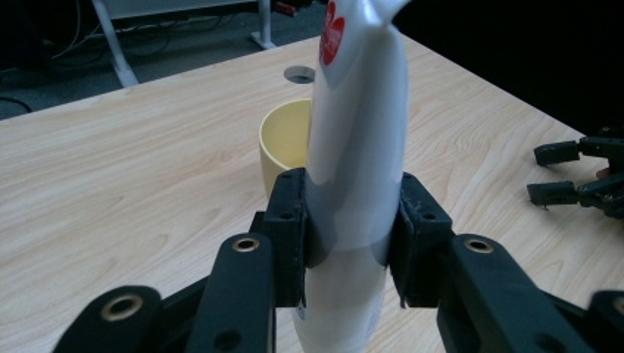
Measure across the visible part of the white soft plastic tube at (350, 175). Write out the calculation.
Physical size ≈ 2.2 cm
Edges: (307, 172), (401, 180)
Size in the image = √((401 − 307)² + (180 − 172)²) = 94 px
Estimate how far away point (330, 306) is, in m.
0.09
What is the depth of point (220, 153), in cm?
34.7
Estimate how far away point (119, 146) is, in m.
0.34
